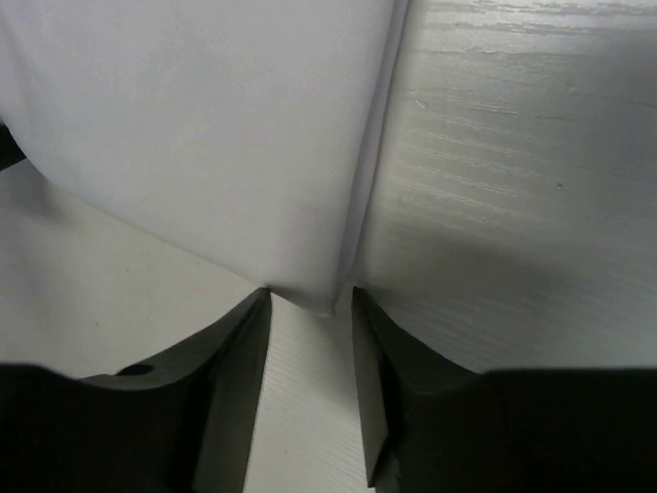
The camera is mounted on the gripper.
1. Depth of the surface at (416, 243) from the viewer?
12.8 cm.
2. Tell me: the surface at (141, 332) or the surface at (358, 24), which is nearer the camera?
The surface at (358, 24).
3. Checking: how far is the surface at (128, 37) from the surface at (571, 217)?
17.3 cm.
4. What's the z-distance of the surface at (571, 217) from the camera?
10.2 cm.
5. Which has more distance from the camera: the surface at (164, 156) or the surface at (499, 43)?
The surface at (164, 156).
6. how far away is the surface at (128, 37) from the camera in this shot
16.0 cm.
